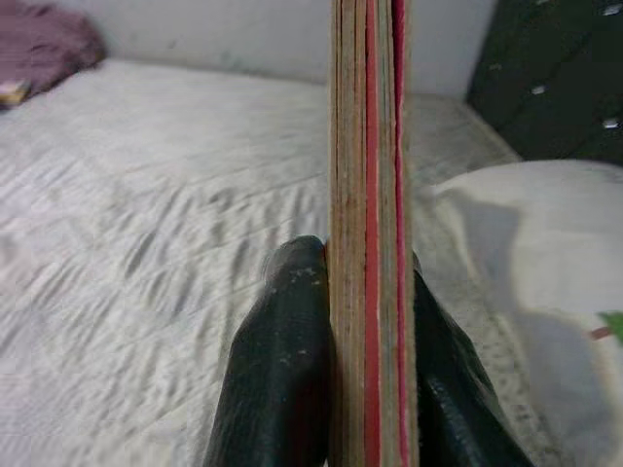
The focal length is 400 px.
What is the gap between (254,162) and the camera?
0.827m

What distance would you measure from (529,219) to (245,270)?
388 millimetres

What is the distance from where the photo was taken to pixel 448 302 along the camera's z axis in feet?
1.831

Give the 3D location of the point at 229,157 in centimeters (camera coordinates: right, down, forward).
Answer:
(-18.2, -16.1, 83.6)

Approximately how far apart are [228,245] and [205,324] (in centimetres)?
15.5

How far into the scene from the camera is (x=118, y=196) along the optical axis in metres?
0.676

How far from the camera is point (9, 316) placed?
0.454 m

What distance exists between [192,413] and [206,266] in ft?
0.710

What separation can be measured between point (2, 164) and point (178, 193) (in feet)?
1.106

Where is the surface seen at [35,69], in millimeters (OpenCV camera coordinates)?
(-757, -443, 1064)

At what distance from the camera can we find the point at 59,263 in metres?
0.531

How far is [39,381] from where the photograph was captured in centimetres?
39.5

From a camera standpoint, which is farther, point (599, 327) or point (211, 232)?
point (211, 232)

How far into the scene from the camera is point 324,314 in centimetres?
6.7

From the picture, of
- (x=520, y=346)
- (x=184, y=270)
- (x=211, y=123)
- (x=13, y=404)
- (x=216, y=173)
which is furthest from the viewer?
(x=211, y=123)

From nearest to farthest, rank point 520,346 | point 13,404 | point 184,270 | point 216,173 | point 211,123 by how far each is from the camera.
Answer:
point 13,404 < point 520,346 < point 184,270 < point 216,173 < point 211,123

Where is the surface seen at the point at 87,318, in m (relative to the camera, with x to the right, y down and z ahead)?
(-0.268, 0.100, 0.462)

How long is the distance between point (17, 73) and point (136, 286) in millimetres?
892

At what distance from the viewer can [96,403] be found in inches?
15.11

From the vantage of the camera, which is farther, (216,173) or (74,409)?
(216,173)

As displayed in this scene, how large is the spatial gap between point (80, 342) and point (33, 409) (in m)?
0.077

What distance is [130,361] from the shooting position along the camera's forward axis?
42.3 cm

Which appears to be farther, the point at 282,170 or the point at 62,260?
the point at 282,170
